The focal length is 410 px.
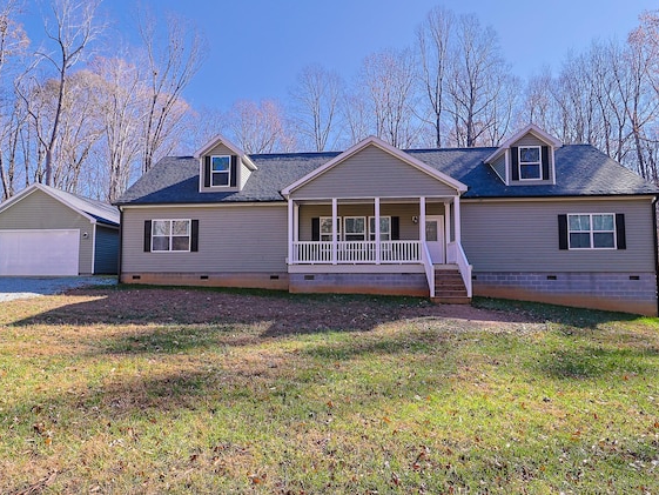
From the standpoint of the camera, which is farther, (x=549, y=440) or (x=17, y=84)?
(x=17, y=84)

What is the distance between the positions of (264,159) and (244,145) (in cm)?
1293

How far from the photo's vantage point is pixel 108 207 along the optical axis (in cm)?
2175

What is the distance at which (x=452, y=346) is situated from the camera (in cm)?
721

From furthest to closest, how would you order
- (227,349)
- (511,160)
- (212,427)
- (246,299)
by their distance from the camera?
(511,160) > (246,299) > (227,349) > (212,427)

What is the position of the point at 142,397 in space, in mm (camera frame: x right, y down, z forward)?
(-2048, 1646, 4400)

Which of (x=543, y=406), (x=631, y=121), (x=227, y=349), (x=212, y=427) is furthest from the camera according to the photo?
(x=631, y=121)

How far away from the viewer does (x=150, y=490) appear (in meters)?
2.84

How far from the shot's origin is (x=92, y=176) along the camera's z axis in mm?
33154

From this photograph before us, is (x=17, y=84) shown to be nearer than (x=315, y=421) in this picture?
No

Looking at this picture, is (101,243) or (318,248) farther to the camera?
(101,243)

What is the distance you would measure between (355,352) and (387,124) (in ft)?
77.5

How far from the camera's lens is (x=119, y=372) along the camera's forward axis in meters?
5.16

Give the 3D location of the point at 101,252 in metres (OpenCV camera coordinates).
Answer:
(-10.04, 0.20, 17.62)

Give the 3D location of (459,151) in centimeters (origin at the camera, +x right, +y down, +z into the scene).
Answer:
(553, -410, 1751)

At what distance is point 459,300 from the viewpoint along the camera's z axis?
12.1 metres

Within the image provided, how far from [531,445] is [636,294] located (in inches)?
502

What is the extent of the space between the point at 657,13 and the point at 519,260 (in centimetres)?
1388

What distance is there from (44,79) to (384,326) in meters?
30.6

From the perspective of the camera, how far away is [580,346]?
7.89m

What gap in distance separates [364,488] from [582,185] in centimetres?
1450

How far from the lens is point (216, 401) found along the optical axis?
4421mm

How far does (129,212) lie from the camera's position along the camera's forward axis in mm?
15125
